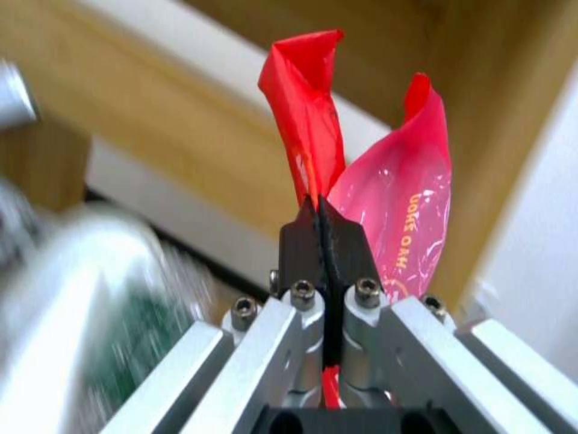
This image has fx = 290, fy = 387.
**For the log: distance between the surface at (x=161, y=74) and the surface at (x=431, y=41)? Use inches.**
Roughly 14.8 in.

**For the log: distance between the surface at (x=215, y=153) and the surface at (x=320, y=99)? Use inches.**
Roughly 7.5 in.

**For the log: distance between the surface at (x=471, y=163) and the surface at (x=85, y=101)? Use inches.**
Roughly 16.3 in.

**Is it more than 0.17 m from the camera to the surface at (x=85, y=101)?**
Yes.

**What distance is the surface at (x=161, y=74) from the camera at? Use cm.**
Roughly 30.7 cm from the viewpoint.

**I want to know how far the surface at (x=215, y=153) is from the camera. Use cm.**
About 31.8 cm.

